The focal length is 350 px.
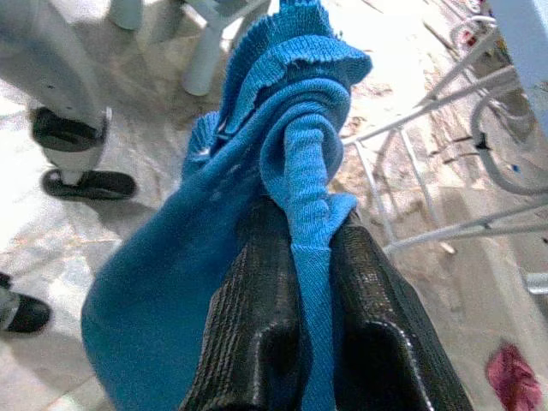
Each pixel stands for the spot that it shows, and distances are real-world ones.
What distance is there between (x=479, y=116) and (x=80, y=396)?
3.437ft

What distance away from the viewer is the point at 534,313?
123.8 centimetres

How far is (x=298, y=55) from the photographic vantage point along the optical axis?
8.2 centimetres

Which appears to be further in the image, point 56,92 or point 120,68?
point 120,68

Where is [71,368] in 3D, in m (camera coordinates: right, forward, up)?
(-0.406, 0.679, -0.327)

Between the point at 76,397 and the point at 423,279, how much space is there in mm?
946

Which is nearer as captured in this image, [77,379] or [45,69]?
[45,69]

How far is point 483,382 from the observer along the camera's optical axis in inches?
41.21

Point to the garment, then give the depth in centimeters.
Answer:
[300, 145], 7.7 centimeters

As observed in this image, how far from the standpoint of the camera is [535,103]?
386 mm

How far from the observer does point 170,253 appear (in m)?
0.097

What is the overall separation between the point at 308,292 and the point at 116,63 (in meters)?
1.010

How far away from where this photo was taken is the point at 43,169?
0.755 m

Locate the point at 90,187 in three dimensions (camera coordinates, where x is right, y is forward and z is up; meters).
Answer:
(-0.403, 0.744, 0.034)

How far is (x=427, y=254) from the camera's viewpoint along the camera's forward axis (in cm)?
110.0

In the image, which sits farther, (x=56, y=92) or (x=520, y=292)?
(x=520, y=292)

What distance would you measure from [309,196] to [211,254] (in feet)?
0.126

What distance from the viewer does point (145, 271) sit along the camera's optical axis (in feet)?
0.323
